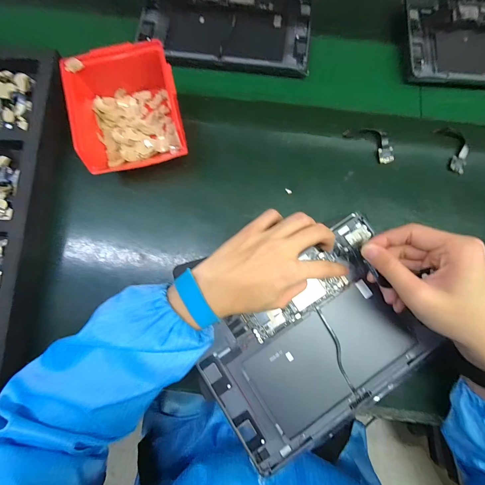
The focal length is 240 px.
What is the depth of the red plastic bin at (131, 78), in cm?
30.8
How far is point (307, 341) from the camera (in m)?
0.270
